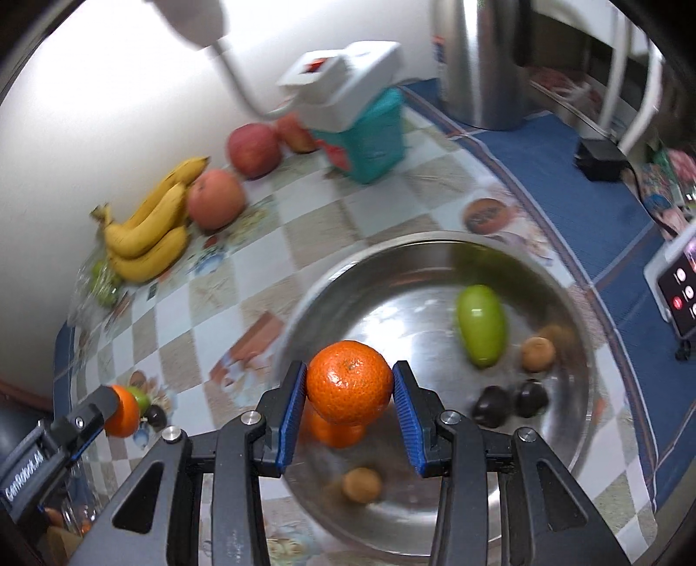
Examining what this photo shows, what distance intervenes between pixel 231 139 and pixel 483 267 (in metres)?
0.324

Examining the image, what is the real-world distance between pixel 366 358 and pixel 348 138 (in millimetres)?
188

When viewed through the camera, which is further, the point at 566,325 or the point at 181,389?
the point at 181,389

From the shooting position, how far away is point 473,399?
0.545ft

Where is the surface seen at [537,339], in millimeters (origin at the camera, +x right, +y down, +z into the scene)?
(132, 28, 149)

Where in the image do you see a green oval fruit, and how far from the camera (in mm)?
(480,325), 154 mm

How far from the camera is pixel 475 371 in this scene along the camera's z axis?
17.3 centimetres

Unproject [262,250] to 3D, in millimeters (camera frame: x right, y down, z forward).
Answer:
(-86, -49, 260)

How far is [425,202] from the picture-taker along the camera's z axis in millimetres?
232

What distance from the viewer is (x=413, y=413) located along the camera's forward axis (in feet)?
0.256

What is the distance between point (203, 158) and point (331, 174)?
0.586 feet

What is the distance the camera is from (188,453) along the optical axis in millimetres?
58

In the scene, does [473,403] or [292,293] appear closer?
[473,403]

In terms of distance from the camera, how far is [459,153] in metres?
0.244

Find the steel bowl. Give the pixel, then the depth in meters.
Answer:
(554, 308), 0.147 meters

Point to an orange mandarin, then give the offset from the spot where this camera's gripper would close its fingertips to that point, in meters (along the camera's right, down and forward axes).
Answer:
(349, 382), offset (0.000, -0.003, -0.026)

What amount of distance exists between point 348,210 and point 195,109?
10.96 inches

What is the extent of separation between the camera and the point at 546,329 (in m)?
0.155

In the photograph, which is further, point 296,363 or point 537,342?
point 537,342

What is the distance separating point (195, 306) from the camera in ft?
0.855
